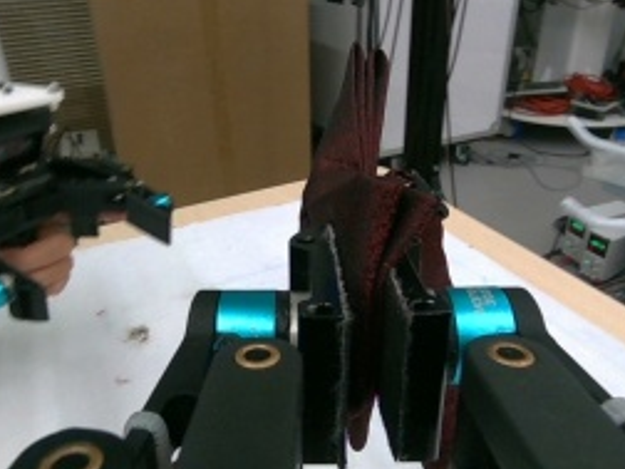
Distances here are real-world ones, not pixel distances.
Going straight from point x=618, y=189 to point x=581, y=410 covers 8.5 ft.
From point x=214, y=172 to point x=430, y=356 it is 6.7 ft.
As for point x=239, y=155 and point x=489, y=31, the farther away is point x=489, y=31.
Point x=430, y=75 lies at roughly 4.5 ft from the camera.
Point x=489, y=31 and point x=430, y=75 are 4.2 ft apart.
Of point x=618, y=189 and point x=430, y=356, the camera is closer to point x=430, y=356.
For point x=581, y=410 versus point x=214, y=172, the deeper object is point x=214, y=172.
